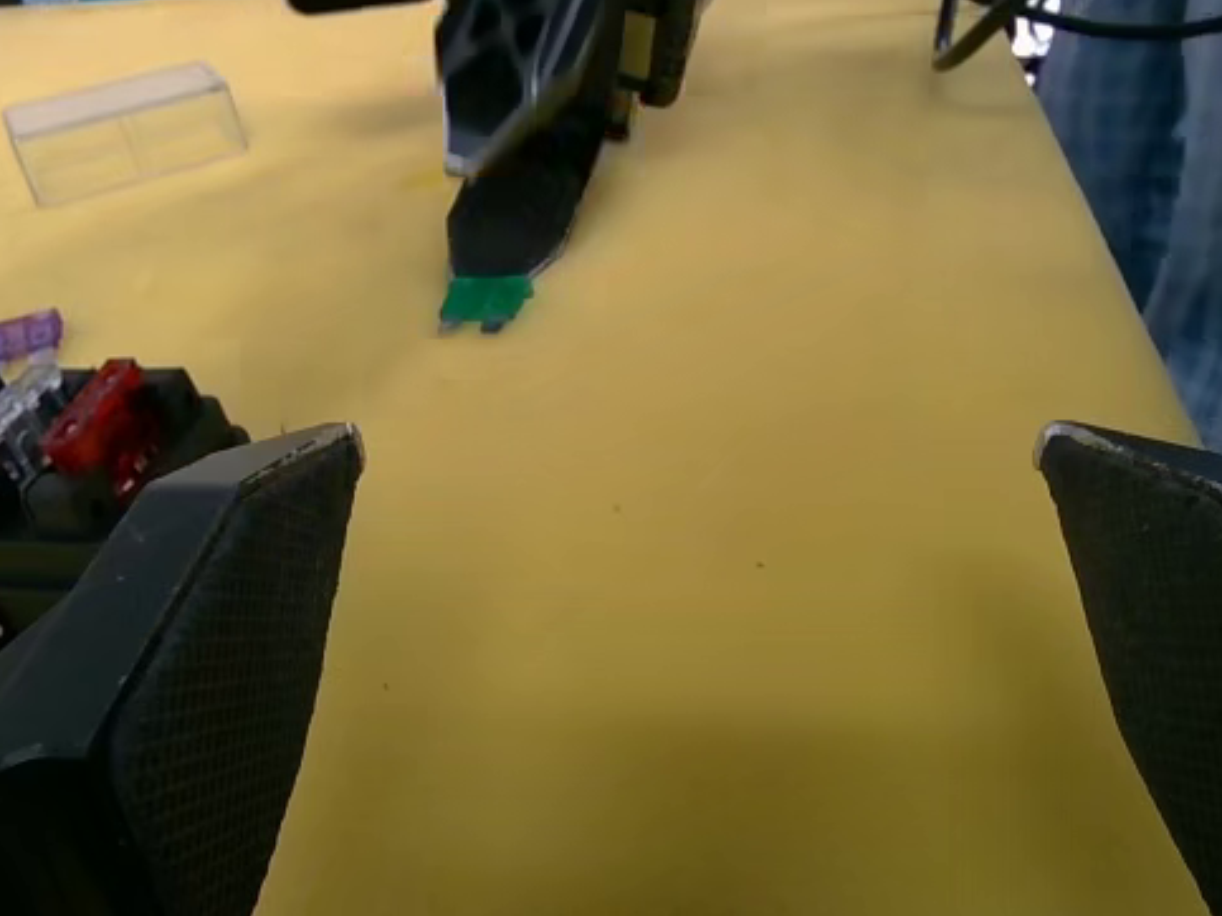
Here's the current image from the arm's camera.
> how far is the purple fuse at column 29, row 335 from the red fuse at column 107, row 428 in real life
Report lengths in centimeters. Round it.
11 centimetres
> If you measured from the camera, would the red fuse at column 107, row 428 or the purple fuse at column 29, row 335 be closer?
the red fuse
